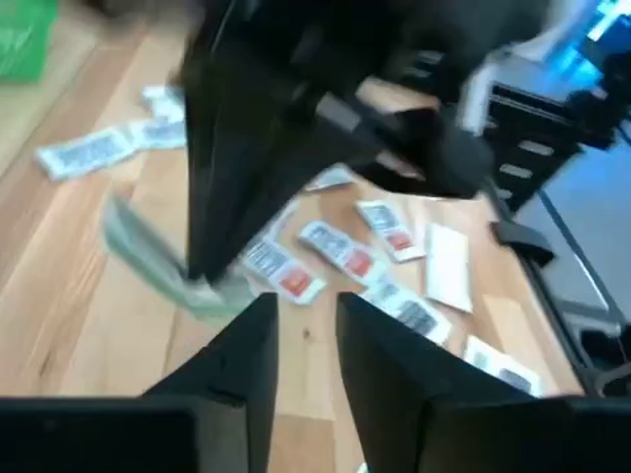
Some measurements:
The distance between the lens and the white packet at <377, 210> is 35.3 cm.
Relative to the end effector, the white packet at <377, 210> falls on the right.
